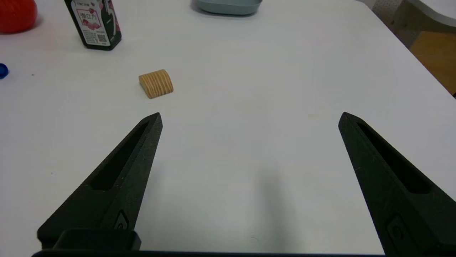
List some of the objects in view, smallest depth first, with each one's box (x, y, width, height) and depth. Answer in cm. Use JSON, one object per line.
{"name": "ridged wooden block", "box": [139, 69, 34, 30], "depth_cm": 26.5}
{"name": "small blue ball", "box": [0, 63, 9, 16], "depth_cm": 27.3}

